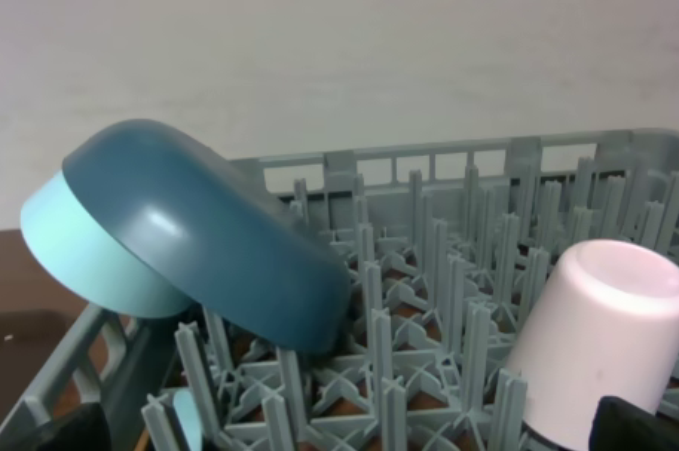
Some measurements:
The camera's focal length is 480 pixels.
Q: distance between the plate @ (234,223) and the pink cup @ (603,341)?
~179 millimetres
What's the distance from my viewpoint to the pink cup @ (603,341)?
~205 millimetres
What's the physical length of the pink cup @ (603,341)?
~107 millimetres
